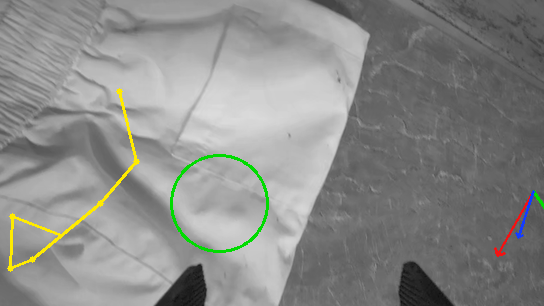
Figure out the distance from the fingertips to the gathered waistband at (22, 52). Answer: 228 millimetres
